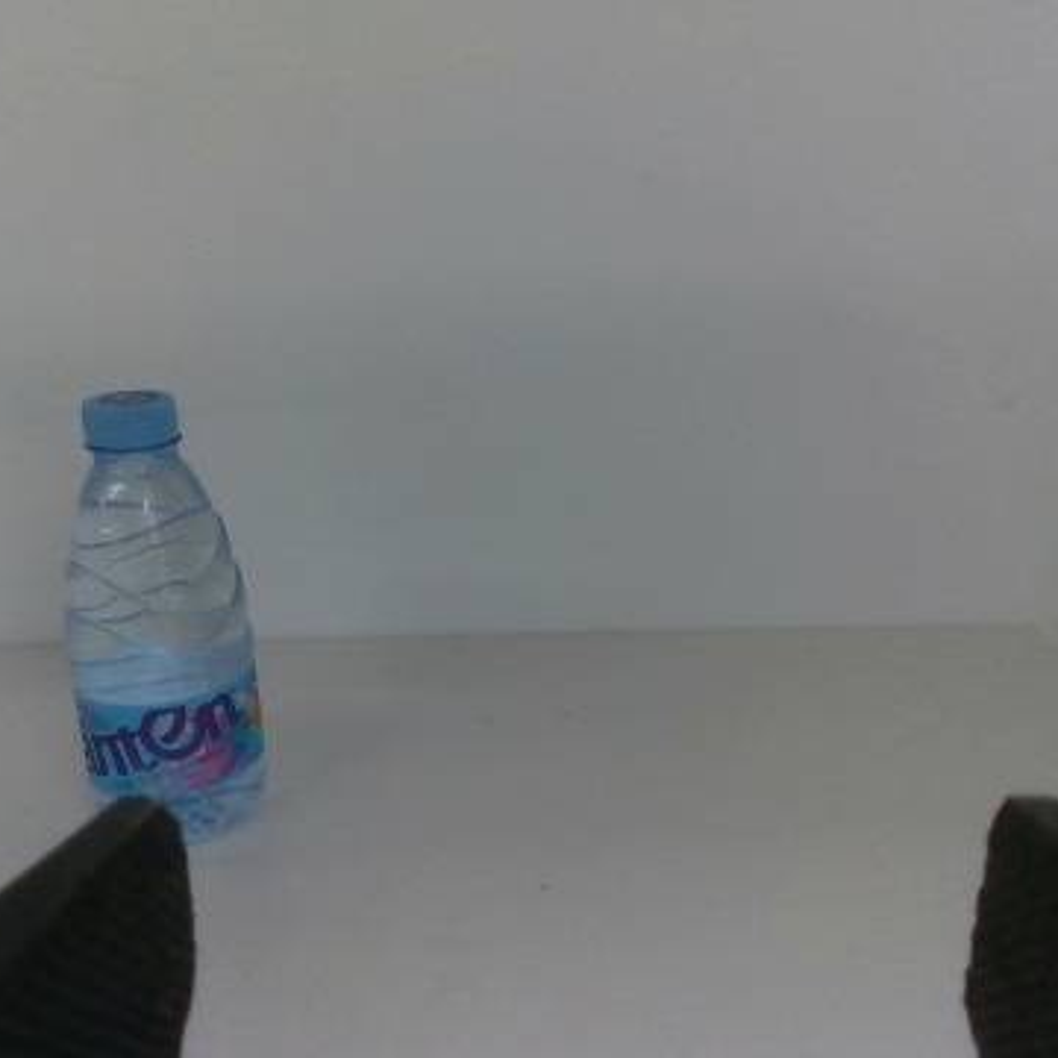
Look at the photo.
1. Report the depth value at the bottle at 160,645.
46.7cm
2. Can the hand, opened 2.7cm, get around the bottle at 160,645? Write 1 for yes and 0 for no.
0
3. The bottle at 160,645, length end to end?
16.4cm
